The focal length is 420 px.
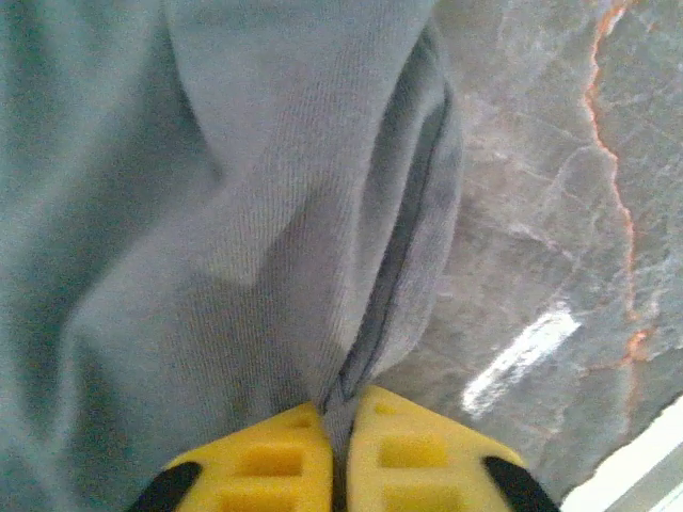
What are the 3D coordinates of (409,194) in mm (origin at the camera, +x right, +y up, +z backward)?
(17, 15, -98)

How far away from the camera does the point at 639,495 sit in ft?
0.314

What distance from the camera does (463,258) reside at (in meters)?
0.102

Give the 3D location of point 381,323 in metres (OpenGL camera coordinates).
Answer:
(0.010, -0.015, -0.096)

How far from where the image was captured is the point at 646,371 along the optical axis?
9.9 centimetres

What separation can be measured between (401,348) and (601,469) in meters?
0.055

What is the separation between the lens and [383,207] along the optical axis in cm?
9.5

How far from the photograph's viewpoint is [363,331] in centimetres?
9.5

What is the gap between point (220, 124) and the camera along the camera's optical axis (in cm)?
10.0

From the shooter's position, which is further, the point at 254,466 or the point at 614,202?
the point at 614,202

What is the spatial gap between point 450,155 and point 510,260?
0.097ft

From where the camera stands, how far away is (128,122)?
10.7 cm

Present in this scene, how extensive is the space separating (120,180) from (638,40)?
0.440ft

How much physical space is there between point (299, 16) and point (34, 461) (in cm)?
12.5

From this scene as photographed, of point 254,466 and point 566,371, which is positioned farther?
point 566,371

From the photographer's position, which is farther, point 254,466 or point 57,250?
point 57,250

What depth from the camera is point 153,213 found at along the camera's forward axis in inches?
4.16

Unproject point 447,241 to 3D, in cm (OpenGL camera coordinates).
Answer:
(2.6, 0.4, -10.0)

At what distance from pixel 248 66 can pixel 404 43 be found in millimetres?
37

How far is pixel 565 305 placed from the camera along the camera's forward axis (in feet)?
0.330

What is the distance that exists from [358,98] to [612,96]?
64mm
